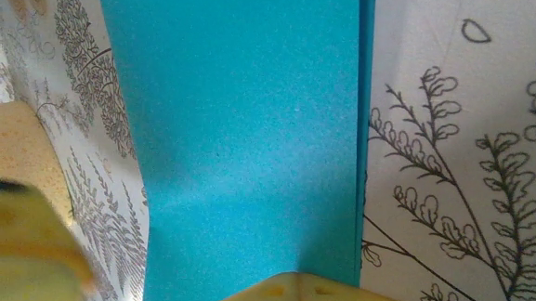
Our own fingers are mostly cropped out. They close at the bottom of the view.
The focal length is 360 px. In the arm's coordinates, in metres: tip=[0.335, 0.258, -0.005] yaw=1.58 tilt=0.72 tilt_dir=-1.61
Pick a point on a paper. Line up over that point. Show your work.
Paper: pixel (241, 96)
Where the gripper would land: (304, 289)
Gap right in the image: about -0.014 m
Gap up in the image: about 0.050 m
Image right, in the arm's axes = (cos(yaw), sin(yaw)) = (cos(1.58), sin(1.58)) = (-0.009, 1.000)
Image up, in the arm's axes = (-sin(yaw), cos(yaw)) = (-1.000, -0.009)
Move = gap right * image right + gap up * image up = -0.014 * (-0.009, 1.000) + 0.050 * (-1.000, -0.009) = (-0.050, -0.014) m
New position = tip + move = (0.335, 0.258) + (-0.050, -0.014) = (0.285, 0.244) m
Distance to move = sqrt((-0.050)^2 + (-0.014)^2) = 0.052 m
Lined up before moving (within 0.02 m)? 0.052 >= 0.02, so no
